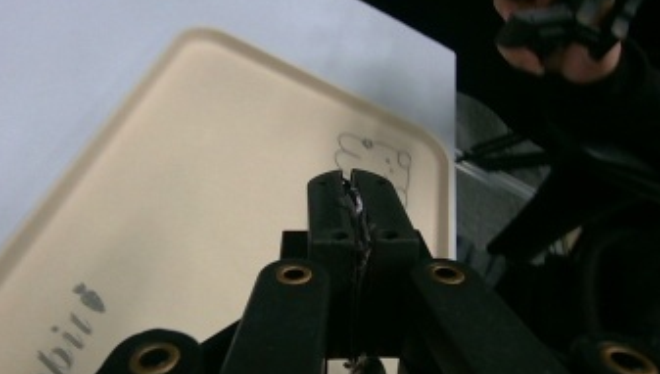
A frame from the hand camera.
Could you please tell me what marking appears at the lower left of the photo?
Grey lettering and a small drawing
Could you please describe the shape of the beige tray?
The tray looks rectangular with rounded corners.
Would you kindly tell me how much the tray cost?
I'm sorry, but I can't tell the tray's price from the photo.
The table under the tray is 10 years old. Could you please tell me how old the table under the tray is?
The table under the tray is 10 years old.
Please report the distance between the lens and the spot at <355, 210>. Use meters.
0.093 metres
